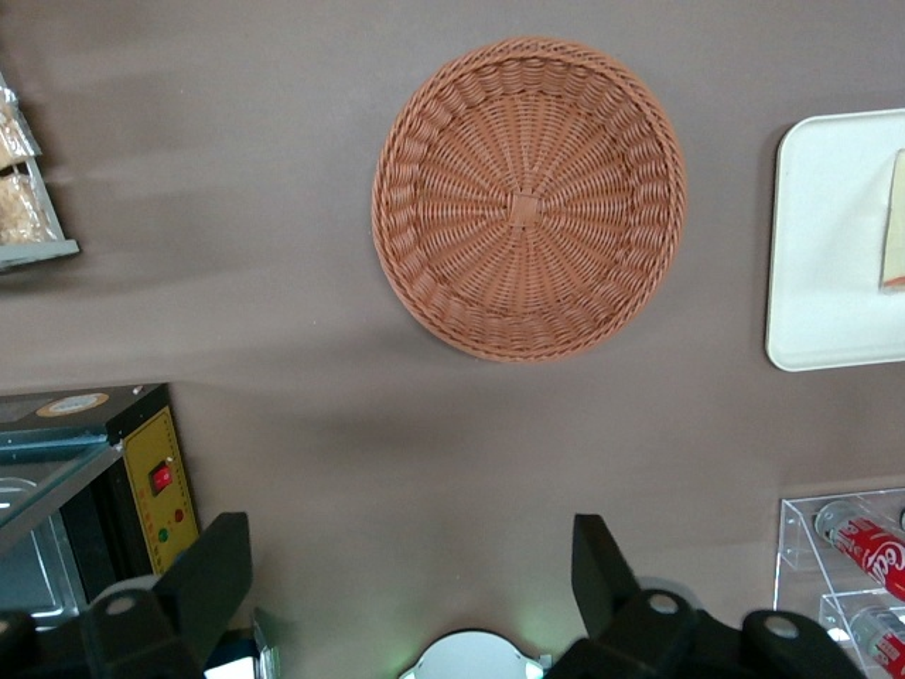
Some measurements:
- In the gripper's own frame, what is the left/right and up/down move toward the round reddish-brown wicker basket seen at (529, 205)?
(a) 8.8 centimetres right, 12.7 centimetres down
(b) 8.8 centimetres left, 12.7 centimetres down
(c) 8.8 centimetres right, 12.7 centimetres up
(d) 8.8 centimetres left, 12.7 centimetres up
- c
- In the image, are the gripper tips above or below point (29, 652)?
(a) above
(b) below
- a
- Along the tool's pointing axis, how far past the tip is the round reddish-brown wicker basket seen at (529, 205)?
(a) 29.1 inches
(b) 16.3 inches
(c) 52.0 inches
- b
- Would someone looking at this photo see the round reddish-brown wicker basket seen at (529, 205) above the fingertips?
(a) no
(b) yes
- b
